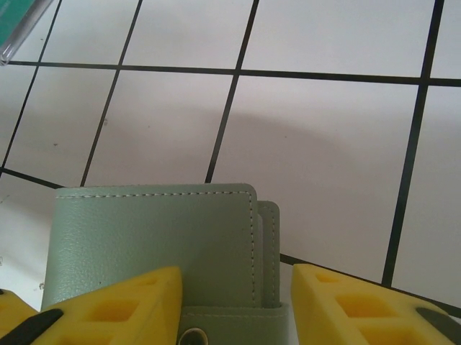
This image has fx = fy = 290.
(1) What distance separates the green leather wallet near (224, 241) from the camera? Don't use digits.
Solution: nine centimetres
